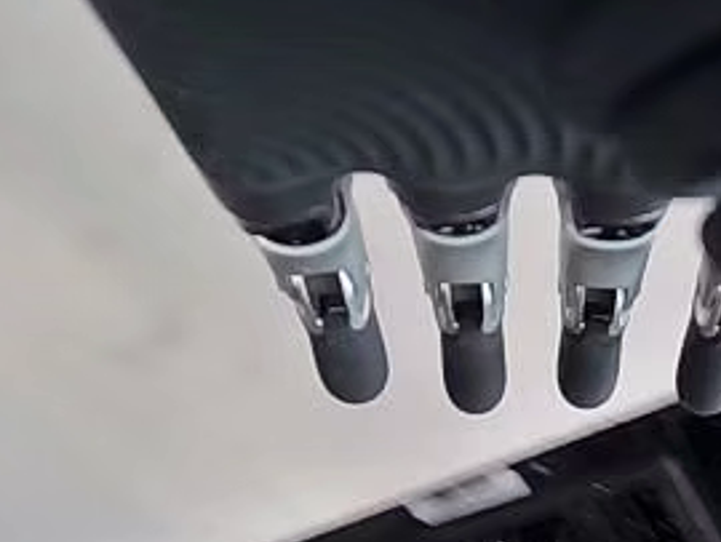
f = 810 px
The depth of the spot at pixel x=177, y=439 exceeds that of the spot at pixel x=124, y=228 by 8.7 centimeters.
The photo places the spot at pixel x=214, y=124 at a depth of 8.6 centimeters.
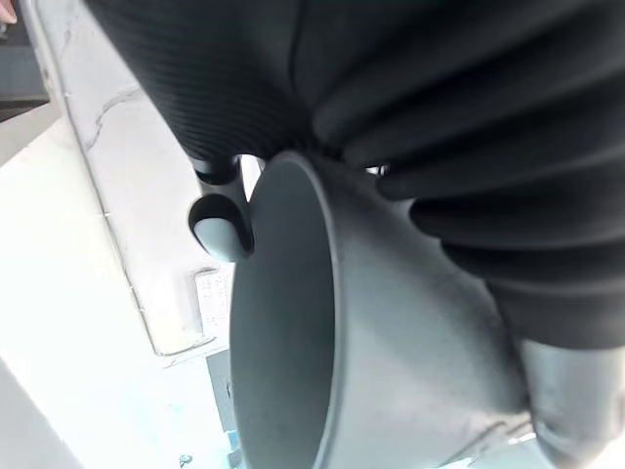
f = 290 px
The photo places the spot at pixel x=385, y=263 at a depth of 7.5 centimeters.
